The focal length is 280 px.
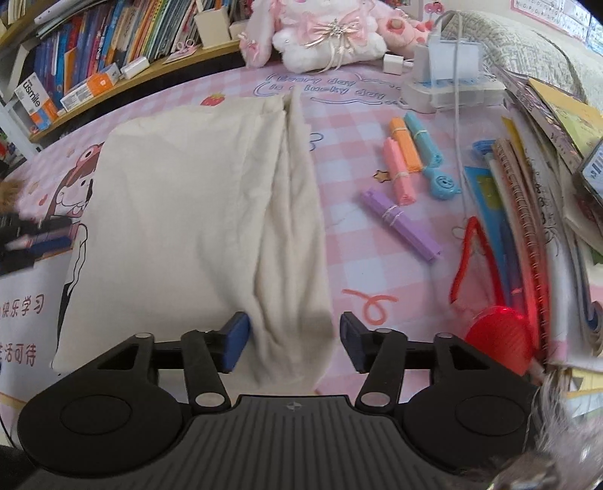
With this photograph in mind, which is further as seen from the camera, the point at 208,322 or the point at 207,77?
the point at 207,77

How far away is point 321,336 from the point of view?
166 mm

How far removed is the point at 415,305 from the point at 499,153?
0.168 m

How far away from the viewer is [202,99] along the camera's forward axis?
1.177ft

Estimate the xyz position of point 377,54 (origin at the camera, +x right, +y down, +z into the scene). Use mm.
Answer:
(118, -285, 318)

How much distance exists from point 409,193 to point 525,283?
0.383 ft

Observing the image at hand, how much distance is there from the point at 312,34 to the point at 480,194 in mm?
295

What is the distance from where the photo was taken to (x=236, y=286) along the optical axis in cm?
18.5

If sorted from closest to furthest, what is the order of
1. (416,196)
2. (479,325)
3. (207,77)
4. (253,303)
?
(479,325)
(253,303)
(416,196)
(207,77)

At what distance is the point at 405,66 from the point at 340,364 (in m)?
0.391

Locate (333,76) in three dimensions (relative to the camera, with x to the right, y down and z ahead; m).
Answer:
(0.055, -0.251, 0.342)

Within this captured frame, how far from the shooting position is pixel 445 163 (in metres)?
0.232

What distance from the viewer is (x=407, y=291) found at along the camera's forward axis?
0.185m

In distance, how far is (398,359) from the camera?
0.243ft

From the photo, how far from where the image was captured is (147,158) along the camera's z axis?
0.901ft

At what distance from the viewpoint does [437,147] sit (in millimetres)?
243

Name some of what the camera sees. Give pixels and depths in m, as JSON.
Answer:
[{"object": "pink tabletop", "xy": [339, 150], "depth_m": 0.260}]

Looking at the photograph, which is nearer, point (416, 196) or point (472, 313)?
point (472, 313)
